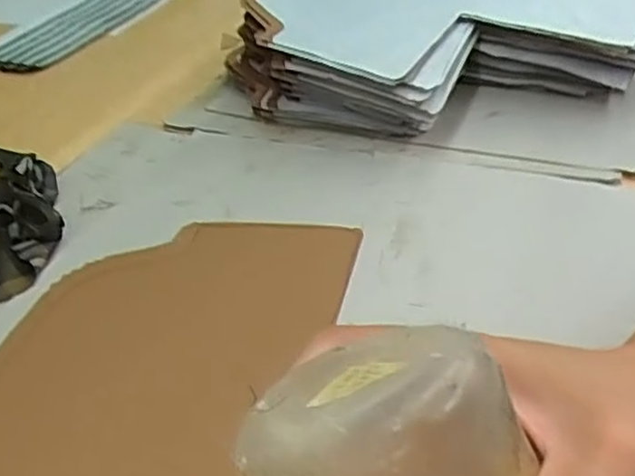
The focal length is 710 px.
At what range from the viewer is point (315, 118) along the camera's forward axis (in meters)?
0.562

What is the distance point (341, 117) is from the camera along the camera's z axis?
0.551 meters

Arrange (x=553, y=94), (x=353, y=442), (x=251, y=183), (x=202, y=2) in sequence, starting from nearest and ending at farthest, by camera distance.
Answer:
(x=353, y=442) < (x=251, y=183) < (x=553, y=94) < (x=202, y=2)

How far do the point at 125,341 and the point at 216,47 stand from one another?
41.7 cm

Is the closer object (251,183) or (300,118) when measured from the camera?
(251,183)

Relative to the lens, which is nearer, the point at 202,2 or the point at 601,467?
the point at 601,467

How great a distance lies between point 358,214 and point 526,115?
179 mm

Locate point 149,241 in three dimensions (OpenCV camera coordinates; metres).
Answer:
(-0.114, 0.002, 0.480)

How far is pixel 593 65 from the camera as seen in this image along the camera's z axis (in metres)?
0.523

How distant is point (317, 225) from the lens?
0.465 metres

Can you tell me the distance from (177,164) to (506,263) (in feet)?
0.870

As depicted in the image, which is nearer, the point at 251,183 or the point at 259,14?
the point at 251,183

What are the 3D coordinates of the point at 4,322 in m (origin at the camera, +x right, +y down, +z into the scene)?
(-0.188, 0.051, 0.426)

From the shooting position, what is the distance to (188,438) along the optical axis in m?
0.374

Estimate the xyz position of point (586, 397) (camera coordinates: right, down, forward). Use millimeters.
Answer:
(74, 44, 195)

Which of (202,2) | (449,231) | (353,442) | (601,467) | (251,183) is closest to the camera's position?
(353,442)

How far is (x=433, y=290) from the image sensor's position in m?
0.404

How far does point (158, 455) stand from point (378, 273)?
0.529 feet

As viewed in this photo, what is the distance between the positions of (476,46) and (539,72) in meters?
0.053

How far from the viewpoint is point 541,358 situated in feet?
0.685

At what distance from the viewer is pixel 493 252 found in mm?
428

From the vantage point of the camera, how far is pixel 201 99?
63.2 cm

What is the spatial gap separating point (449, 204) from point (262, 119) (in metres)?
0.191
